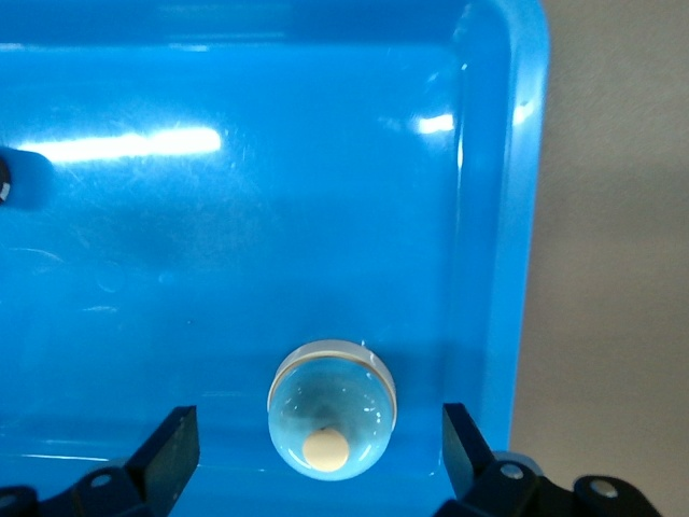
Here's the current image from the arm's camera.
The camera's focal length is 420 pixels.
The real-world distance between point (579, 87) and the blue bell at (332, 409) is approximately 17.6 cm.
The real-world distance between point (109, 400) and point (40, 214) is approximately 10.3 cm.
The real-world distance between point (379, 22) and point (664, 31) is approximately 12.1 cm.
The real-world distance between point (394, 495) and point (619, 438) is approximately 12.1 cm.
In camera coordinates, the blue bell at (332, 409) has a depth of 17.8 cm.
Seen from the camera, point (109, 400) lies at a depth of 22.5 cm.
